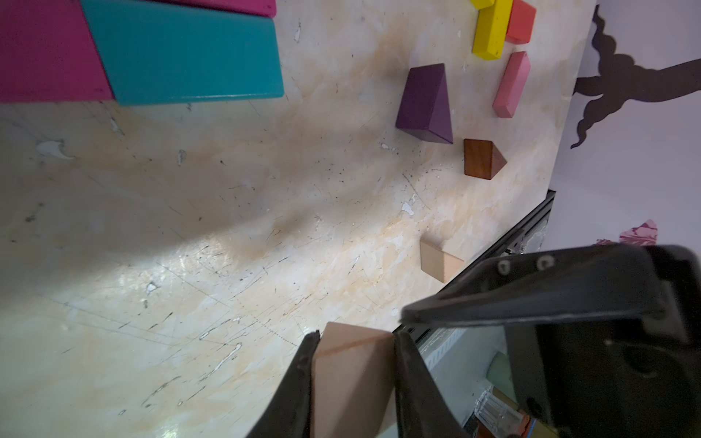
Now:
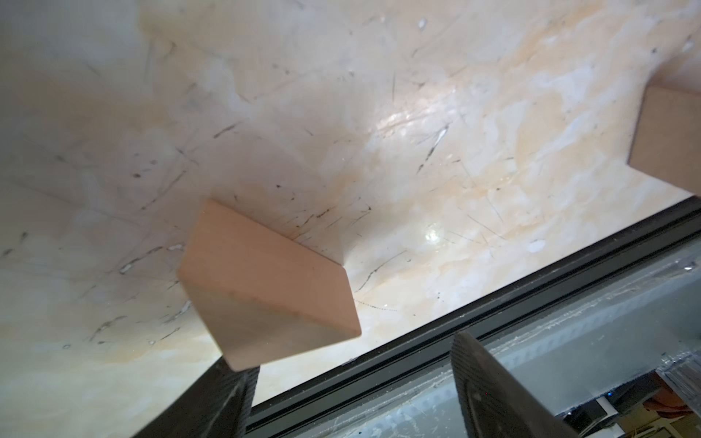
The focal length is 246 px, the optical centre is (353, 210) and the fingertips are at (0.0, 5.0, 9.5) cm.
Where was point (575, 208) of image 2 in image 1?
[407, 290]
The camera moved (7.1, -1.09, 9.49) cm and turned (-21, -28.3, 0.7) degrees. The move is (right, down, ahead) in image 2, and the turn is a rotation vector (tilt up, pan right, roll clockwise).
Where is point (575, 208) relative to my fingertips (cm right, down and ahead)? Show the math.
Same point in image 1: (407, 290)
Lens distortion: small
Without the rotation = (407, 290) rotated by (21, 28.3, -0.7) degrees = (558, 202)
Shift in x = 558 - 575 = -17 px
Pixels from centre = 558 - 353 = 205 px
Depth = (focal length * move right - pixels from centre * move ahead) / shift = (246 * 7.1 - 205 * 9.49) / (-17) = (1746.6 - 1945.45) / (-17) = -198.85 / (-17) = 11.7 cm
Right of the camera = (x - centre x) * depth / focal length = (575 - 353) * 11.7 / 246 = 10.6 cm
Down from the camera = (y - centre y) * depth / focal length = (208 - 210) * 11.7 / 246 = -0.1 cm
Offset = (right, down, depth) - fingertips = (10.6, -0.1, 11.7) - (0.0, 5.0, 9.5) = (10.6, -5.1, 2.2) cm
Between the fingers? no
